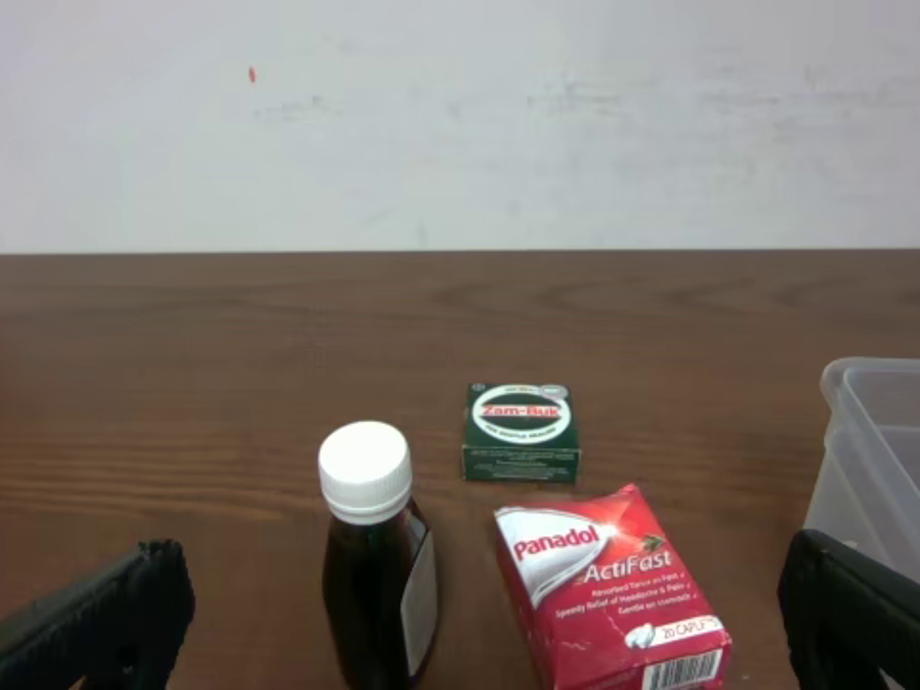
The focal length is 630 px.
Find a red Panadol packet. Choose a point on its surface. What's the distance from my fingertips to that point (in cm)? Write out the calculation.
Where the fingertips would meet: at (464, 567), depth ≈ 9.5 cm
Red Panadol packet: at (625, 633), depth ≈ 22.7 cm
Ahead = object depth - fingertip depth = 22.7 - 9.5 = 13.2 cm
Right of the fingertips ≈ 5.8 cm
Down from the fingertips ≈ 7.1 cm
Straight-line distance = √(ahead² + right² + down²) = √(13.2² + 5.8² + 7.1²) = 16.1 cm
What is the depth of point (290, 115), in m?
0.559
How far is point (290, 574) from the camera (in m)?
0.295
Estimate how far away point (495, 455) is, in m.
0.338
